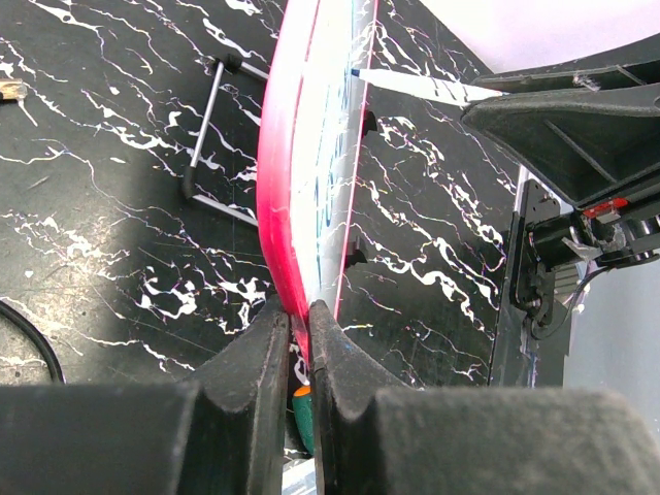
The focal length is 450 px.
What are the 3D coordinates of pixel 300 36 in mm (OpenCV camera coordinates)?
(-6, -39, 82)

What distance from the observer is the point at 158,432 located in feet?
0.100

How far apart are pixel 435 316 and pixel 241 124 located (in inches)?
10.46

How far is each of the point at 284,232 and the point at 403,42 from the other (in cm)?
55.4

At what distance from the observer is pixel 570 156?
23.1 centimetres

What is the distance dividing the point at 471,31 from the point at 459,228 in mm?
325

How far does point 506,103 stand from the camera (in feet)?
0.698

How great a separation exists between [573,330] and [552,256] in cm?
11.0

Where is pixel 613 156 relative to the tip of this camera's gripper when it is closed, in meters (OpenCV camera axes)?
(0.150, -0.064, 0.076)

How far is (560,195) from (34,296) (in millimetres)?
313

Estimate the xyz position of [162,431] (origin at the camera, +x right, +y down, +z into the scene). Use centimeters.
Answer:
(-1.2, 1.3, 3.0)

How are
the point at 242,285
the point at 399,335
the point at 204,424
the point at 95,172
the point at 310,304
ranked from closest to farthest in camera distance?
the point at 204,424 < the point at 310,304 < the point at 95,172 < the point at 242,285 < the point at 399,335

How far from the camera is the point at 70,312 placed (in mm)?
274

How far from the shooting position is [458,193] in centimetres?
53.8

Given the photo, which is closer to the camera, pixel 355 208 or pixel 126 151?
pixel 126 151

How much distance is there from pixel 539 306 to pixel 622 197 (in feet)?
1.160

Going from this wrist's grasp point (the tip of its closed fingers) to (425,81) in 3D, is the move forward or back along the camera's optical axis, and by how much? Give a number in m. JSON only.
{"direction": "forward", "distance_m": 0.069}

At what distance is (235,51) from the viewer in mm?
409

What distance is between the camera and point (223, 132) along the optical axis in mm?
376

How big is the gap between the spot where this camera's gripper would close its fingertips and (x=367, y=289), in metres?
0.274

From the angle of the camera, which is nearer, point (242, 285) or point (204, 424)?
point (204, 424)

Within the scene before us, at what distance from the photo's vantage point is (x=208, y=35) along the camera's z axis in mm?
396

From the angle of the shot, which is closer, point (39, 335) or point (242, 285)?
point (39, 335)

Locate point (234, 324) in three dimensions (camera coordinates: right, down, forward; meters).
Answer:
(-0.073, 0.058, 0.335)

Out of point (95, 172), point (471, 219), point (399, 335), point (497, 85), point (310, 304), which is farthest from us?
point (471, 219)

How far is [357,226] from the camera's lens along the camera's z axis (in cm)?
43.2

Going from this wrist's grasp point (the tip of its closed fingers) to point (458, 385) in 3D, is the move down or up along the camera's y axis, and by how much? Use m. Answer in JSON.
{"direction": "down", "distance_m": 0.118}
